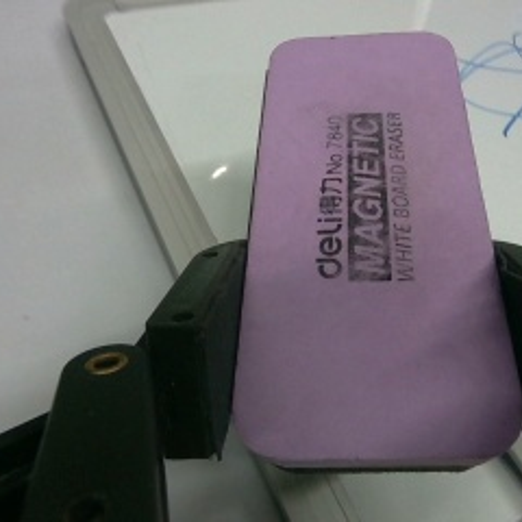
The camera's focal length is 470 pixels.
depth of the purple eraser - 8 cm
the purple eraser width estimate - 5 cm
